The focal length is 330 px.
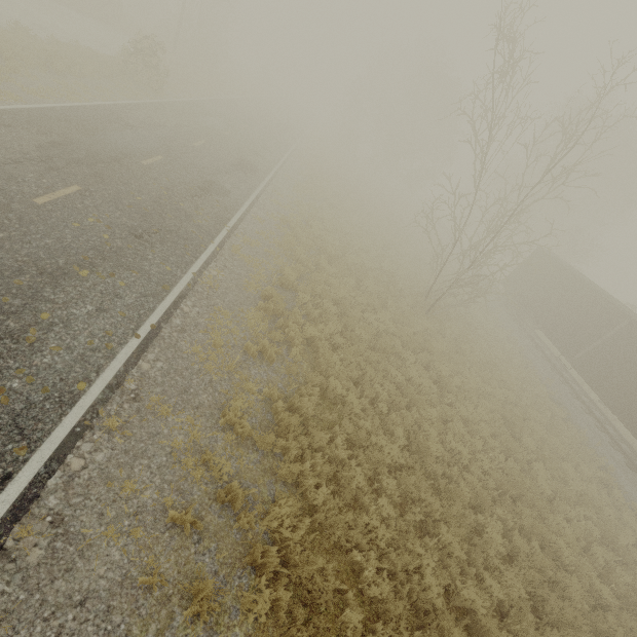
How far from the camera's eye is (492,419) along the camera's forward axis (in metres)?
12.0

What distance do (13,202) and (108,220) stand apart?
5.92ft

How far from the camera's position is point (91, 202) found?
8.66 meters

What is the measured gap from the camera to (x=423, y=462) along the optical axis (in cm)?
855

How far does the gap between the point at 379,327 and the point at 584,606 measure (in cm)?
901

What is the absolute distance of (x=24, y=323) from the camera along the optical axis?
5524 millimetres

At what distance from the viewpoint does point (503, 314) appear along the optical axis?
968 inches

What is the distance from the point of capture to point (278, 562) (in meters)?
4.82

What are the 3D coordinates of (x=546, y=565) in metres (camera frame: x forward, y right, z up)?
(7.56, 5.19, -5.62)

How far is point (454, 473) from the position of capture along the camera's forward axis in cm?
879

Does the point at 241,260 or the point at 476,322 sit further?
the point at 476,322

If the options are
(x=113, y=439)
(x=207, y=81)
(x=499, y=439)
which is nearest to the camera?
(x=113, y=439)

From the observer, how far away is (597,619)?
7.90 metres

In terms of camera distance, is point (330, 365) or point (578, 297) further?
point (578, 297)

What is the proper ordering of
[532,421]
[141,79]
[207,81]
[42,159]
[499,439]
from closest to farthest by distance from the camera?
[42,159] < [499,439] < [532,421] < [141,79] < [207,81]

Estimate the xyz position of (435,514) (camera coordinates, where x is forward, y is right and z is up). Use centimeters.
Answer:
(728, 256, -430)

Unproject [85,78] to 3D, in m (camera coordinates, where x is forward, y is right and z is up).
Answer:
(15.51, -11.07, 11.43)

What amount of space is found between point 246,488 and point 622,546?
41.8 feet

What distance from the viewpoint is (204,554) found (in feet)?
15.7

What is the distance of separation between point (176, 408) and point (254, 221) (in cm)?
973

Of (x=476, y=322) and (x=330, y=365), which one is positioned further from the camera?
(x=476, y=322)

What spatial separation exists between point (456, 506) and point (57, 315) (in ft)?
30.7
